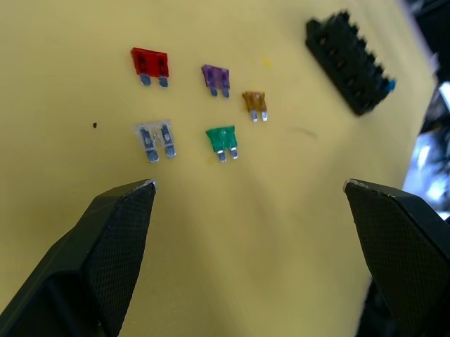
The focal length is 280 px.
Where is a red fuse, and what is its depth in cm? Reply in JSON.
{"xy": [150, 63], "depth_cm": 14.6}
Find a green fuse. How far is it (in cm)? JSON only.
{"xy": [221, 140], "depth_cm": 15.6}
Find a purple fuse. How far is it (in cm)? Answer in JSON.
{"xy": [216, 74], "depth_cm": 17.3}
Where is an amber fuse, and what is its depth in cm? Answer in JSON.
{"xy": [254, 103], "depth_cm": 18.6}
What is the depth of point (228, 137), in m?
0.160
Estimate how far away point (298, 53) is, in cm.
24.7
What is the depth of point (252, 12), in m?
0.226
